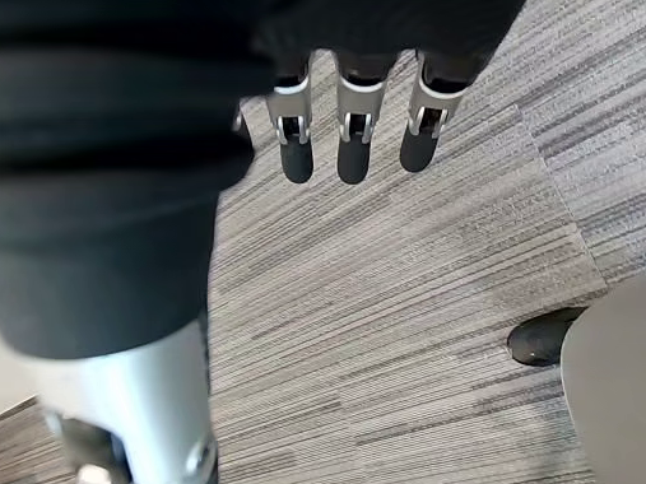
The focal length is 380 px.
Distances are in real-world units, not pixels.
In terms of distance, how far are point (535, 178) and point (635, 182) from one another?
4.44 inches

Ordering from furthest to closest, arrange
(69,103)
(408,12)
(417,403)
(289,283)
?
(289,283), (417,403), (408,12), (69,103)

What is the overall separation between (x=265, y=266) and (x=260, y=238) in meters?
0.058

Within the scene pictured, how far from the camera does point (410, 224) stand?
622 mm

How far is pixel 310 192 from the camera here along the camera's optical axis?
28.61 inches

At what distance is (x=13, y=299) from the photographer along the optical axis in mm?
55

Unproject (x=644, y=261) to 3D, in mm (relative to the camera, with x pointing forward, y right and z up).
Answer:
(468, 398, -25)

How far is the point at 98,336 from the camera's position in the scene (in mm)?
60

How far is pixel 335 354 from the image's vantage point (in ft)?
2.156

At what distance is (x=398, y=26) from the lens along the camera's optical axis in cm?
6.9

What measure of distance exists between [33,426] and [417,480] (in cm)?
109.3

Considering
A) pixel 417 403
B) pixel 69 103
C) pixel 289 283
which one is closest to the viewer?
pixel 69 103

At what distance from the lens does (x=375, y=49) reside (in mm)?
75

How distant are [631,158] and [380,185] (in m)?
0.339

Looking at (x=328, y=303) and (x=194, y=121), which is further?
(x=328, y=303)

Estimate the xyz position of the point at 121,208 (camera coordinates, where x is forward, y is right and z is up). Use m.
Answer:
(0.052, -0.027, 0.004)

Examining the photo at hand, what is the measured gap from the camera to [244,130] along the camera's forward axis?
0.246 ft

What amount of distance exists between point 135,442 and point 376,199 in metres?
0.612

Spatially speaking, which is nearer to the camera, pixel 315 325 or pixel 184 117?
pixel 184 117

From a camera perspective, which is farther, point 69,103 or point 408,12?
point 408,12

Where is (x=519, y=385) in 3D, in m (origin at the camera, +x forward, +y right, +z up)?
(0.515, 0.272, -0.199)

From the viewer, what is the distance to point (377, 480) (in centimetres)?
59.1

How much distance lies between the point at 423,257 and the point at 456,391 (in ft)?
0.682
